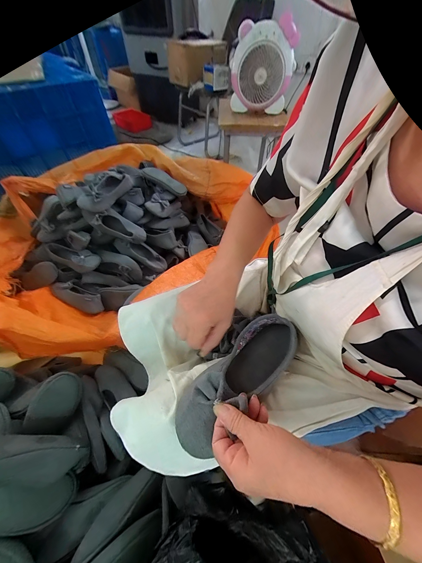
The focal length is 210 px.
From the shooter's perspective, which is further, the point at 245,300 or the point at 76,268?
the point at 76,268

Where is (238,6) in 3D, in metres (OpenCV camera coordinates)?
(0.235, -2.309, 1.770)

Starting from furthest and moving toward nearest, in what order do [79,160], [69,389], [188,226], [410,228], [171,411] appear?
[79,160] → [188,226] → [69,389] → [171,411] → [410,228]

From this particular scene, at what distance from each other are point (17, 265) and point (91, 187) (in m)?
0.478

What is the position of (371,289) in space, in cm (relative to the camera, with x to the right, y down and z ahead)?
(14.0, 0.7, 18.1)

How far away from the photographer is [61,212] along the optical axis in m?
0.928

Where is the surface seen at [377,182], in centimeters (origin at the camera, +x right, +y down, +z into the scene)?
(14.1, -8.3, 17.6)

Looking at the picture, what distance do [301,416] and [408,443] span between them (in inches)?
15.48

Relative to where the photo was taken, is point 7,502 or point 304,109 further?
point 7,502

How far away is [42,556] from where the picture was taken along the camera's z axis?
0.406 m

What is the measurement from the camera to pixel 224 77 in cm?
141.6

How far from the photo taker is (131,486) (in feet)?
1.520

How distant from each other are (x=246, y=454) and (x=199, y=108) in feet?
9.042

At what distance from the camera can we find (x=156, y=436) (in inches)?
11.64

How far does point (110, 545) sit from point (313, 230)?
2.196ft

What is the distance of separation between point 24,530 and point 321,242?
2.279 ft

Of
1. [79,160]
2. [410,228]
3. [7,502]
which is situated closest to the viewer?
[410,228]

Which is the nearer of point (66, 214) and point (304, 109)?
point (304, 109)

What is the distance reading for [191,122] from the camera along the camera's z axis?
6.844ft

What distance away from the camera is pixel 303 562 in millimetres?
275

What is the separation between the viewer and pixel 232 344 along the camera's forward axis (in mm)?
421

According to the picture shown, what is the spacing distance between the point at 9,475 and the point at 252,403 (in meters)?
0.489

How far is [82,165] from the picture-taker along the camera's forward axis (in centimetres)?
131.1
